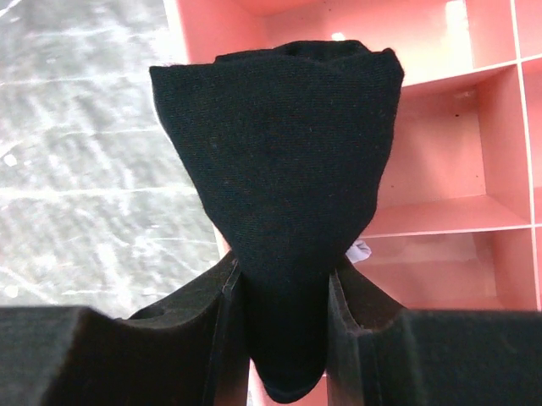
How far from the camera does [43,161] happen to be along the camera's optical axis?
0.275 m

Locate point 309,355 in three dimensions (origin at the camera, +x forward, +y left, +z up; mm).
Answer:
(115, -12, -48)

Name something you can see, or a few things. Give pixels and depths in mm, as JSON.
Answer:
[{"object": "underwear", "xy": [278, 143], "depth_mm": 94}]

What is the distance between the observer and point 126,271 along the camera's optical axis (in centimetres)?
27.2

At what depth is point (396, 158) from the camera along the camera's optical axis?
19.9 cm

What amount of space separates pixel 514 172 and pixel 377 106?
0.096 metres

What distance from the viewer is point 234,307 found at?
8.8 centimetres

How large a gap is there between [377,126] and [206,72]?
4.6 cm

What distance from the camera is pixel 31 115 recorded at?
0.271m

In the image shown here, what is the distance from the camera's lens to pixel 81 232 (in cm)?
27.7

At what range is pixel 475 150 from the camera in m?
0.185

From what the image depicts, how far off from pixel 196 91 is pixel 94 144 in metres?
0.192

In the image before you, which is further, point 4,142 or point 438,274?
point 4,142

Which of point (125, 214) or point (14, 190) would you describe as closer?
point (125, 214)

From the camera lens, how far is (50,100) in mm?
263

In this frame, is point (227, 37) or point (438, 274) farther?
point (438, 274)

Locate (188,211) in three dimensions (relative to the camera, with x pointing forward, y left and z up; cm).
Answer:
(24.7, 5.3, -0.5)
